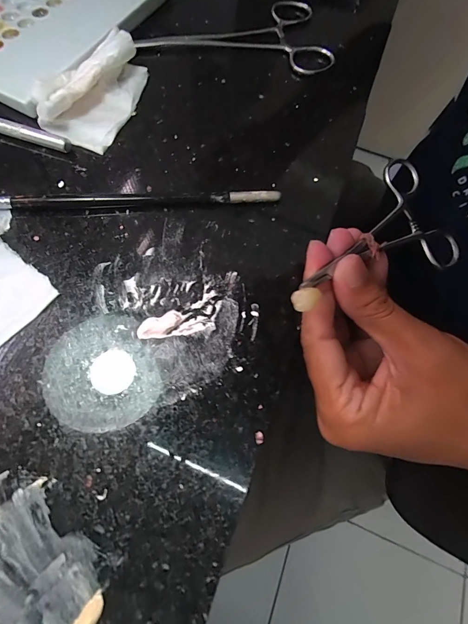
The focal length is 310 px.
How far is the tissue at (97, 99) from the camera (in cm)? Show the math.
Opposite edges: (37, 121), (136, 51)
Real span ≈ 7.3 cm
Apparent span = √((136 − 37)² + (121 − 51)²) = 121 px
Distance from the camera = focal length × real span / apparent span = 310 × 7.3 / 121 = 18.7 cm
